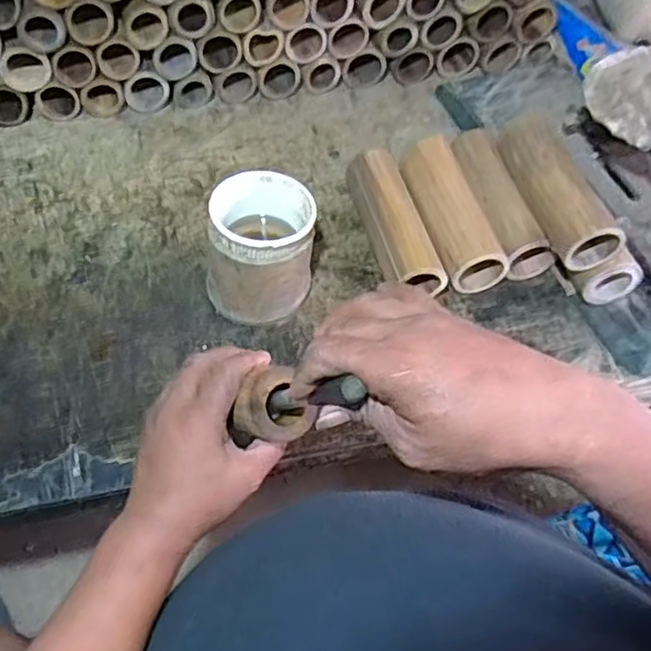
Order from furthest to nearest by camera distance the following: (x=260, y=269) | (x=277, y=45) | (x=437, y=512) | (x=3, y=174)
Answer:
(x=277, y=45) → (x=3, y=174) → (x=260, y=269) → (x=437, y=512)

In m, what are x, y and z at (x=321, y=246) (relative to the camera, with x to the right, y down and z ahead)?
(-0.010, -0.086, 0.736)

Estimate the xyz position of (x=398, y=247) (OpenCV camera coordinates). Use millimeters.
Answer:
(66, -77, 677)

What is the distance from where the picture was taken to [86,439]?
0.577 m

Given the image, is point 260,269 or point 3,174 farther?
point 3,174

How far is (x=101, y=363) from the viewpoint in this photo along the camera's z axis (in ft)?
2.039

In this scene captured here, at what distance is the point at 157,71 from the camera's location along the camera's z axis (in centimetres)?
80.4

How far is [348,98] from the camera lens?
89.6 centimetres

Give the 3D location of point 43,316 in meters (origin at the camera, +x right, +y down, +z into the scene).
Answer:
(-0.293, -0.009, 0.645)

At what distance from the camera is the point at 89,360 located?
0.622 m

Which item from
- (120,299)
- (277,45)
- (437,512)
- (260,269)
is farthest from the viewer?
(277,45)

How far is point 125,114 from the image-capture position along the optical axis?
2.732 feet

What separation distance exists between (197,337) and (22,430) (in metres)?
0.188

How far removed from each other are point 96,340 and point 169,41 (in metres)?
0.383

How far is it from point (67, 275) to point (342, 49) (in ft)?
1.515

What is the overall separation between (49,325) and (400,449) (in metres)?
0.443

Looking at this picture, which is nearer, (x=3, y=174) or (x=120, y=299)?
(x=120, y=299)

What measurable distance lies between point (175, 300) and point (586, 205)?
0.401 metres

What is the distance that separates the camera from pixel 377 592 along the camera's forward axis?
1.105 ft

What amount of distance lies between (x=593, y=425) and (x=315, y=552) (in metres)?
0.163

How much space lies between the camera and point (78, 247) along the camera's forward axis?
70.2 cm

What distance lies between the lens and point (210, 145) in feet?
2.691

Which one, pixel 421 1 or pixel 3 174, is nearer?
pixel 3 174
